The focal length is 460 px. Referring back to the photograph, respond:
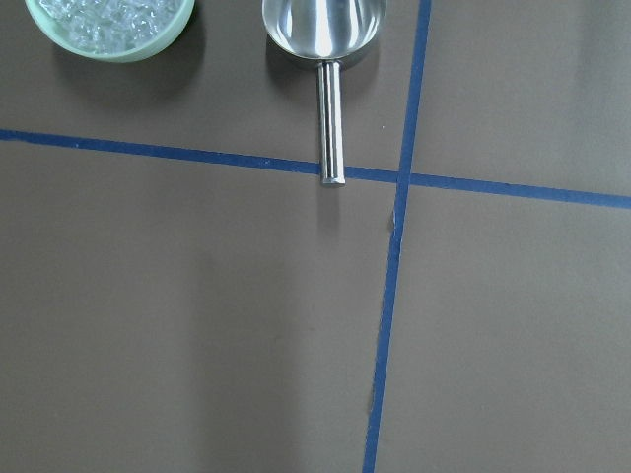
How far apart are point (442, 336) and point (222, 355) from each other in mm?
189

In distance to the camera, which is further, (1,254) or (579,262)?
(1,254)

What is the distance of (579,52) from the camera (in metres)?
0.38

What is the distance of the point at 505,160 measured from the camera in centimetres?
38.2

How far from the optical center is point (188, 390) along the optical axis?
39.6cm

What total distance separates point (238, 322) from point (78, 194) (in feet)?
0.59

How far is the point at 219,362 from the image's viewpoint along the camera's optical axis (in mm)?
395

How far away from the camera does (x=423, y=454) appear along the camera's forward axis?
1.268 ft

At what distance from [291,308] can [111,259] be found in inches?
6.42

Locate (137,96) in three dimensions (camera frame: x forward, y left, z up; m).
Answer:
(0.397, 0.156, 0.121)

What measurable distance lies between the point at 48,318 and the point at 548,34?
1.621 feet

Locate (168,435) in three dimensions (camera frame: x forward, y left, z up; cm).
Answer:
(39.7, 13.0, -17.5)

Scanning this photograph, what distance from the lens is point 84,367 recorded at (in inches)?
15.77

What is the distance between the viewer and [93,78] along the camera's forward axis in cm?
39.9

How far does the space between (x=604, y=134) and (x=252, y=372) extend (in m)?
0.36

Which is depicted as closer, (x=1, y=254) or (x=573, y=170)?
(x=573, y=170)

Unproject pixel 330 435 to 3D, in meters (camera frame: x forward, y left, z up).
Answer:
(0.390, -0.012, -0.172)

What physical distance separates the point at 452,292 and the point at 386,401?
10.8cm

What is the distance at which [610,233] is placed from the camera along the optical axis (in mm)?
378

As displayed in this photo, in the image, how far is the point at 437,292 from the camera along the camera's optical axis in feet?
1.26
